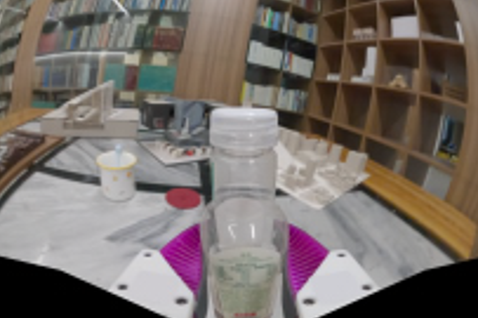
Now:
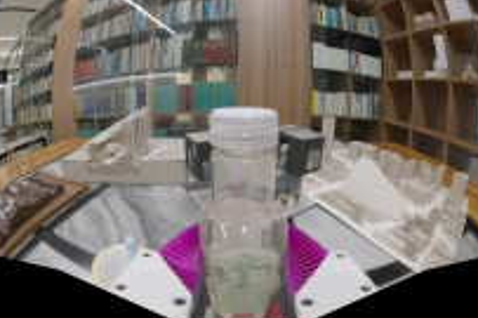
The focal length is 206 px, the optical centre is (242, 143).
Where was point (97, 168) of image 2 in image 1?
[71, 124]
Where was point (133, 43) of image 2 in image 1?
[94, 22]
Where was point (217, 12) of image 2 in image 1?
[173, 3]
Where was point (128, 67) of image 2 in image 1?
[86, 44]
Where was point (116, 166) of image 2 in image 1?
[86, 122]
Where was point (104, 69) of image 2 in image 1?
[65, 44]
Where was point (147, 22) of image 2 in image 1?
[110, 4]
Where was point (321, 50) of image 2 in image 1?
[257, 48]
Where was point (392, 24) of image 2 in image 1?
[332, 33]
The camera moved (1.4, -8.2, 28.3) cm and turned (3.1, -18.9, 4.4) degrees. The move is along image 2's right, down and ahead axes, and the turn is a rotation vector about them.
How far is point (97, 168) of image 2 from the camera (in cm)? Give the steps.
Match in image 1: (71, 124)
Lens distortion: too large to triangulate
Estimated depth ≈ 60.1 cm
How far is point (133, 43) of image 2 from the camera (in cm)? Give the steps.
Match in image 1: (94, 22)
Lens distortion: too large to triangulate
Estimated depth ≈ 191.4 cm
